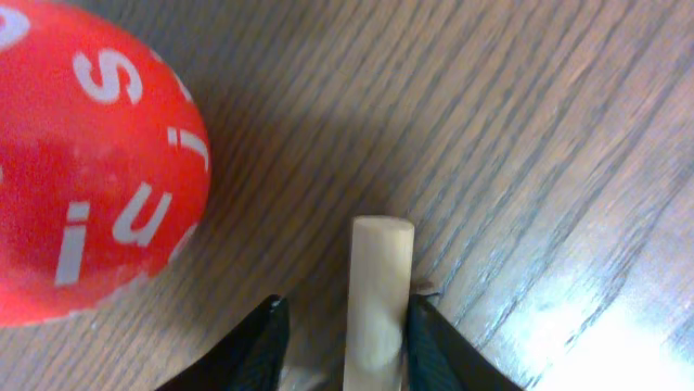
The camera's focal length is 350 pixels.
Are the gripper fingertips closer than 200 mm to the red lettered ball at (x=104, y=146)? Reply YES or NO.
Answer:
YES
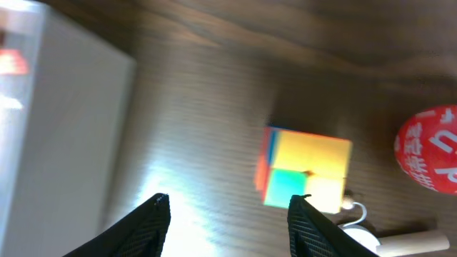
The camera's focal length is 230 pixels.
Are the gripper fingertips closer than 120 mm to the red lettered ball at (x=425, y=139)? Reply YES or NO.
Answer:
NO
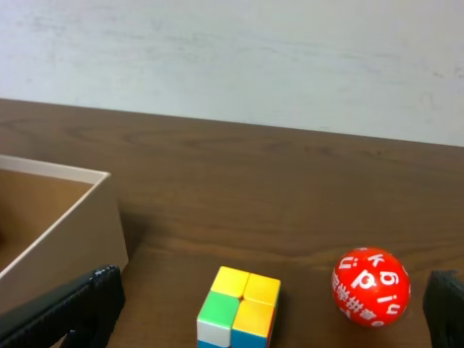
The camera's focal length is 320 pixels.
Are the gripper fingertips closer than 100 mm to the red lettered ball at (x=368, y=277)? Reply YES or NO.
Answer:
NO
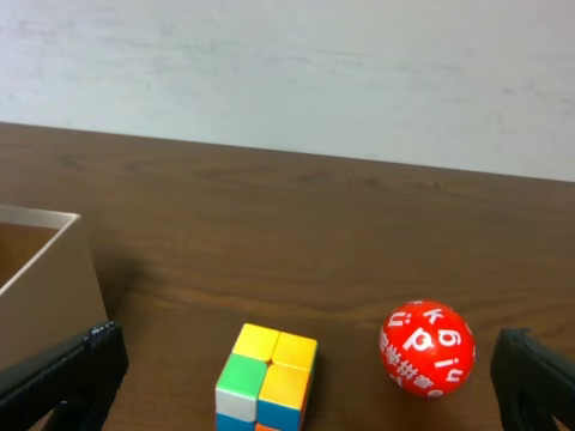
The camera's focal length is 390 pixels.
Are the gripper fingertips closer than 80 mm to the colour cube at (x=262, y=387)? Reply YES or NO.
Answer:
NO
